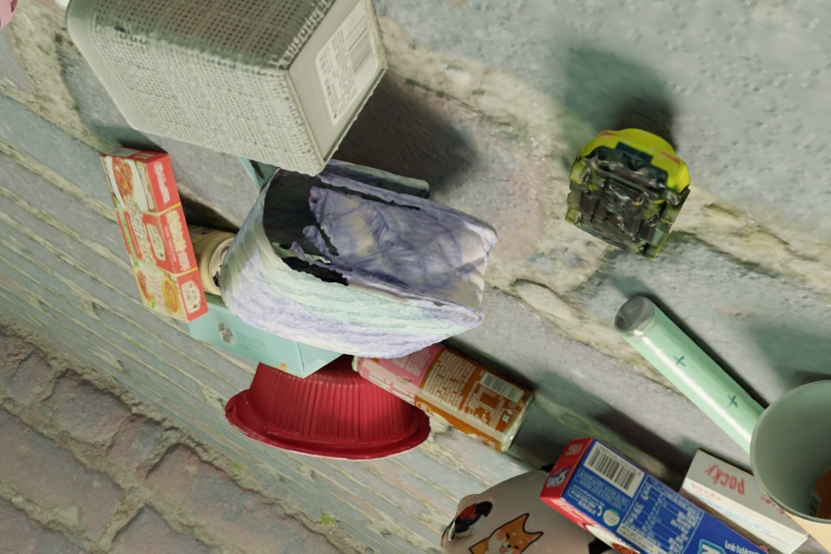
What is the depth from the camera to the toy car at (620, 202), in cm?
39.6
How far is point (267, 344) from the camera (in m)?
0.785
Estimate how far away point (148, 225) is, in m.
0.763
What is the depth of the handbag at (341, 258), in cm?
52.4
